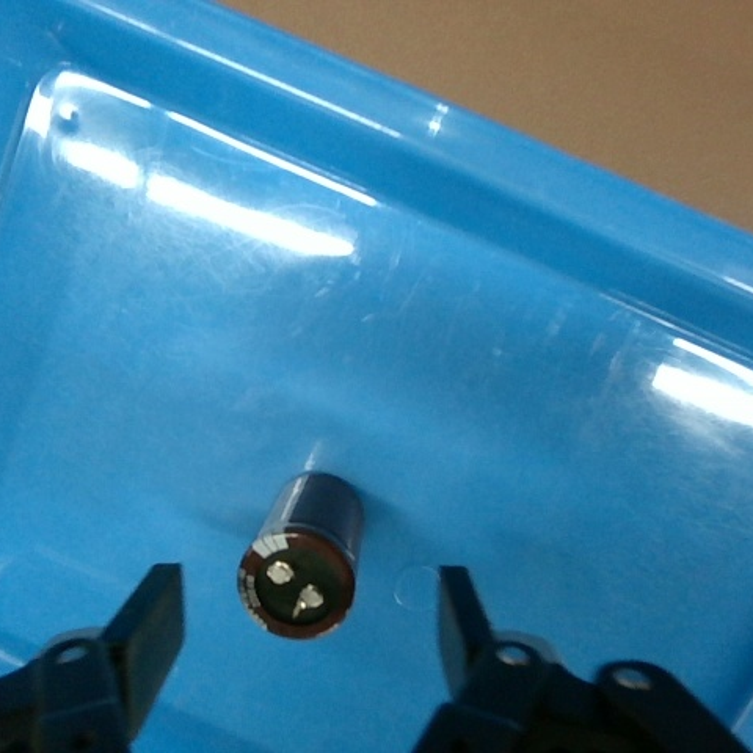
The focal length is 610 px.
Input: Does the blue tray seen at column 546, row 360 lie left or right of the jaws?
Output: Right
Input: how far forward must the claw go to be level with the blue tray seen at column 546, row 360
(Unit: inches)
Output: 1 inch
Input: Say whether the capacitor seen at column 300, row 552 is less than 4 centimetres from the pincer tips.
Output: Yes
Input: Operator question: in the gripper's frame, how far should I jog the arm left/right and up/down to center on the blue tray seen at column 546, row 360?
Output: Right: 7.1 centimetres, up: 6.7 centimetres
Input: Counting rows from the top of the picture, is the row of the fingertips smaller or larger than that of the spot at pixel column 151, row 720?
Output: Smaller
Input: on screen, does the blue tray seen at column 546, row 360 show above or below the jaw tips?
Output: Above
